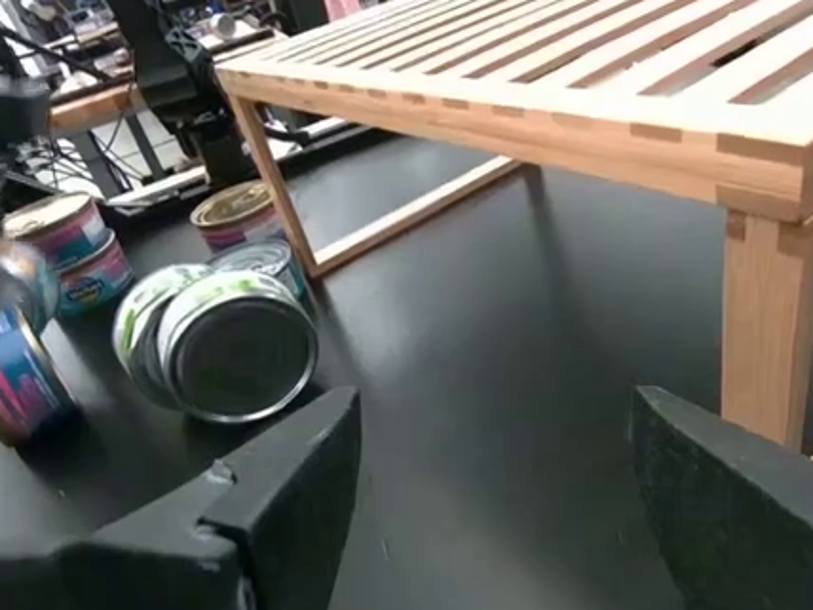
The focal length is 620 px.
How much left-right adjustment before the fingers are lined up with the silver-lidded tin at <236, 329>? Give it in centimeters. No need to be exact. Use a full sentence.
The arm's lateral step to align the jaws with the silver-lidded tin at <236, 329> is 12 centimetres to the left.
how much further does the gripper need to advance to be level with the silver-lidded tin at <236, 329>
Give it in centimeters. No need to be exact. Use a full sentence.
Looking down the gripper's axis, the fingertips are behind the silver-lidded tin at <236, 329> by 21 centimetres.
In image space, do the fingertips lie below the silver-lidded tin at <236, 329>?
Yes.
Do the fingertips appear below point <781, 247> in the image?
Yes.
